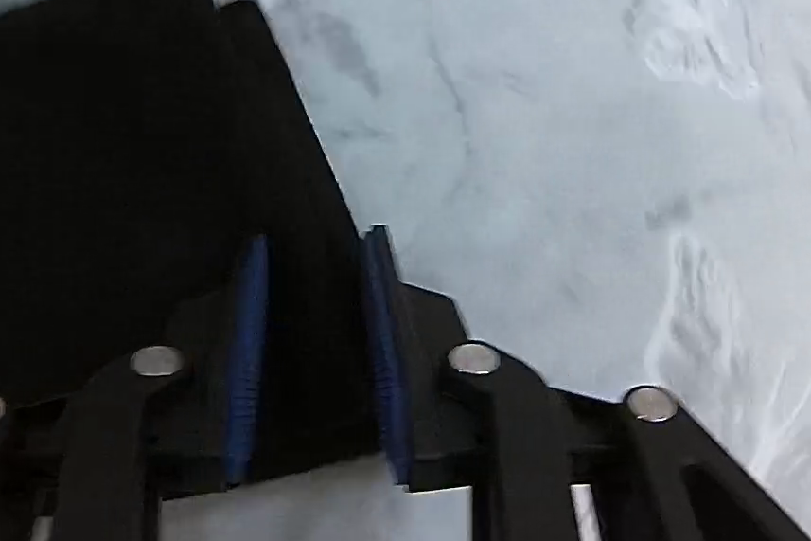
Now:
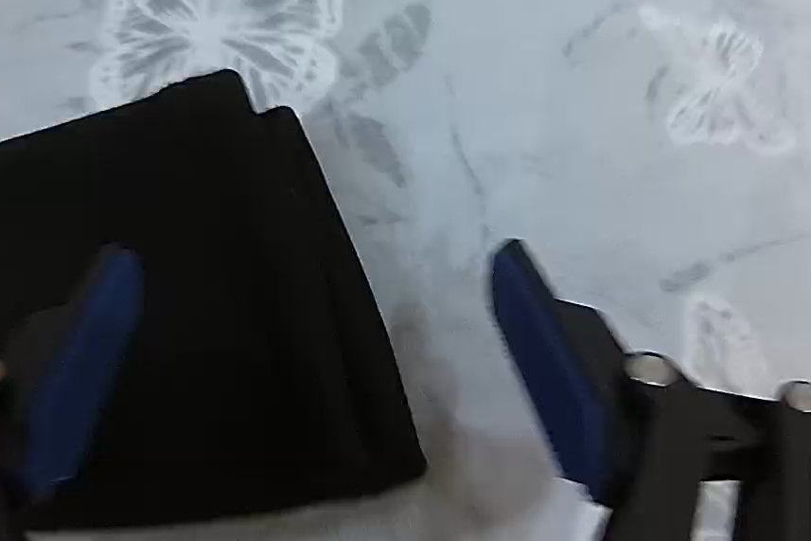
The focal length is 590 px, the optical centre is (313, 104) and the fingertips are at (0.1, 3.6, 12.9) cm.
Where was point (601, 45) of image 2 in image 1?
out of view
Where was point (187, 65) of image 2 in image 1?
out of view
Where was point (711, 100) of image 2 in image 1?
[684, 38]
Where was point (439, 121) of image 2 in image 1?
[414, 28]
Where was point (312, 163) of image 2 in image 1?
[282, 67]
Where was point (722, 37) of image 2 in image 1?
out of view
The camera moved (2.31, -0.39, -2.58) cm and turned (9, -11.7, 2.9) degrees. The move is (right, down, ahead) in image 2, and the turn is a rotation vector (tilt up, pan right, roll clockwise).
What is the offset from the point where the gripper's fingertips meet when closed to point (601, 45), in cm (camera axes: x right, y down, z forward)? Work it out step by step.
Same point in image 1: out of view, so can't triangulate
Estimated depth ≈ 20.3 cm
Right of the camera ≈ 10.9 cm
Down from the camera ≈ -2.2 cm
Offset = (right, down, depth) - fingertips = (10.9, -2.2, 20.3) - (0.1, 3.6, 12.9) = (10.8, -5.8, 7.4) cm
Would the fingertips close on that exact spot? no
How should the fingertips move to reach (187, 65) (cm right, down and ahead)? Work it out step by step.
Same point in image 1: out of view, so can't triangulate
Estimated depth ≈ 22.6 cm
Right of the camera = (x - centre x) · depth / focal length = (187 - 313) · 22.6 / 590 = -4.8 cm
Down from the camera = (y - centre y) · depth / focal length = (65 - 104) · 22.6 / 590 = -1.5 cm
Offset = (right, down, depth) - fingertips = (-4.8, -1.5, 22.6) - (0.1, 3.6, 12.9) = (-4.9, -5.1, 9.7) cm
Would the fingertips close on that exact spot? no
